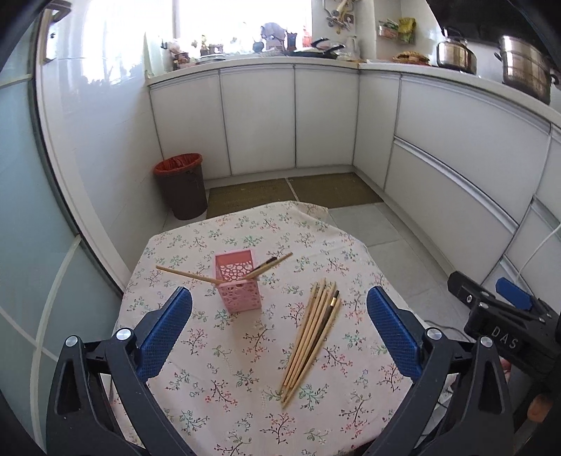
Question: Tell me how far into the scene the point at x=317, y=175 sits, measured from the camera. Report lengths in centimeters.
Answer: ~139.5 centimeters

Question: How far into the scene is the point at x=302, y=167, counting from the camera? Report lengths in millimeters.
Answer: ~1329 millimeters

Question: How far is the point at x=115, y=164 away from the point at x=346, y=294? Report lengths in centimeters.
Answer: ~85.1 centimeters

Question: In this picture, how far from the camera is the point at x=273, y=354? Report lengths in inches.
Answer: ~12.8 inches

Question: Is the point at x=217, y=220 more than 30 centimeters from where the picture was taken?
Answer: yes

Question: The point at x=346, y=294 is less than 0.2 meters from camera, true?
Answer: no

